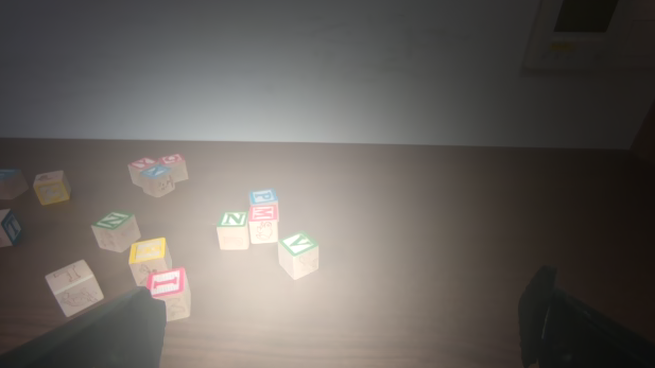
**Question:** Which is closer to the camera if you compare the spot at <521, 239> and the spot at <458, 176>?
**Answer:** the spot at <521, 239>

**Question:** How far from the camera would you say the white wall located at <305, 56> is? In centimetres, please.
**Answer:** 55.7 cm

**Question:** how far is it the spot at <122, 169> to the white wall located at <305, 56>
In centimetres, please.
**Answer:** 33.6 cm

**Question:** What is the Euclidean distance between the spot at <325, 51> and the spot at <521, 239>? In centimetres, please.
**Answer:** 39.2 cm

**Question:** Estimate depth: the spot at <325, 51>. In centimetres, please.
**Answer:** 55.4 cm

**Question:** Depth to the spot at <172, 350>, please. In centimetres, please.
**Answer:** 26.6 cm

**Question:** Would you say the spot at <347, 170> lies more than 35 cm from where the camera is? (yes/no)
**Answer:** yes

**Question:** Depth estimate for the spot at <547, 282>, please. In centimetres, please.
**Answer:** 8.7 cm

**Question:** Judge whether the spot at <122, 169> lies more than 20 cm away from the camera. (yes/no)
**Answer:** yes

